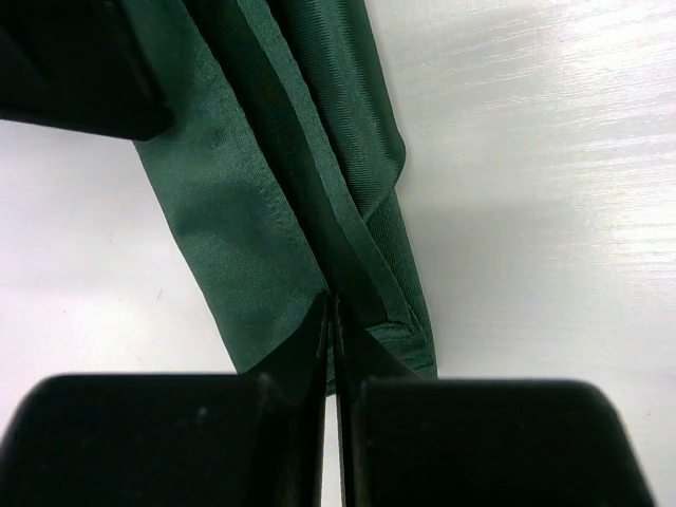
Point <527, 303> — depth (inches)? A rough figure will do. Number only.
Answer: 6
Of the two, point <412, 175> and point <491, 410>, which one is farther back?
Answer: point <412, 175>
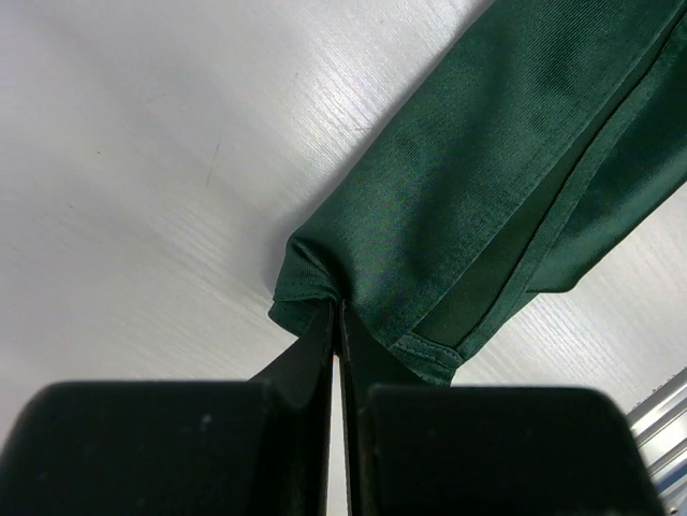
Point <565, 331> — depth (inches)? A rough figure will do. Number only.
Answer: 8
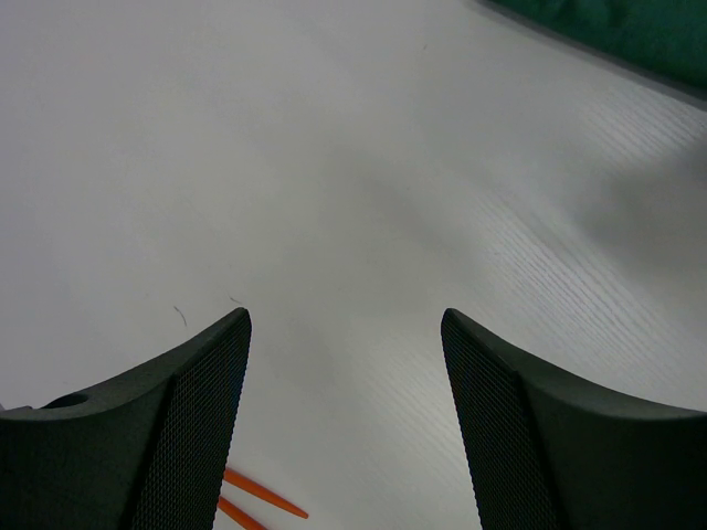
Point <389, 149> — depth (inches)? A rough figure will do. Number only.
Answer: 12
